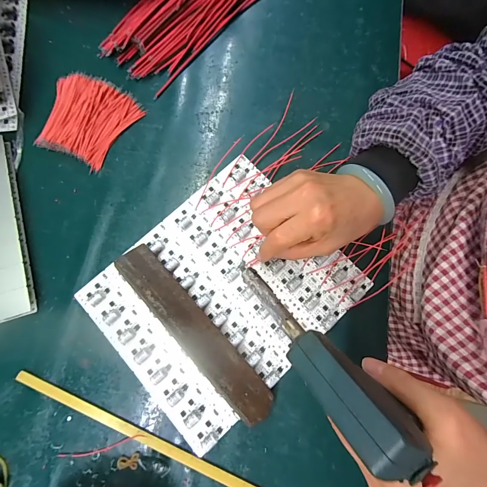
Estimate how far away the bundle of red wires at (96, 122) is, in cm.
33.9
